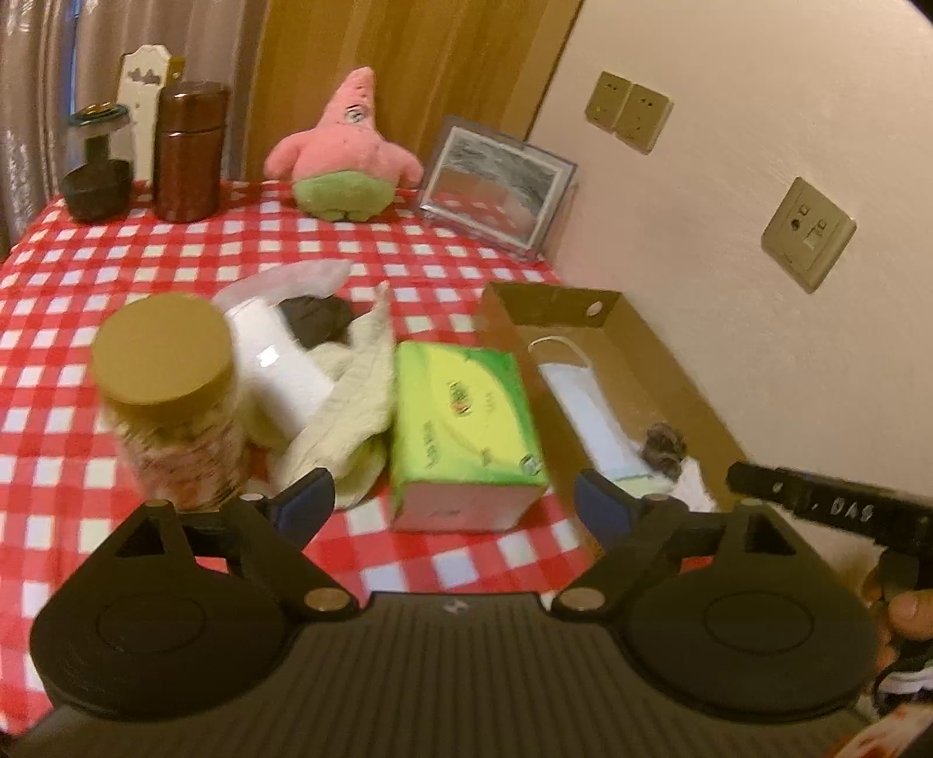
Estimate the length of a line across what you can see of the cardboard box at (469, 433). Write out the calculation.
Physical span ≈ 14.4 cm
Edge pixels: (466, 531), (473, 349)
Span in pixels = √((473 − 466)² + (531 − 349)²) = 182 px
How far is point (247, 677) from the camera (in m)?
0.04
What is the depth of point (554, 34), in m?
0.60
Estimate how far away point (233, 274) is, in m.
0.47
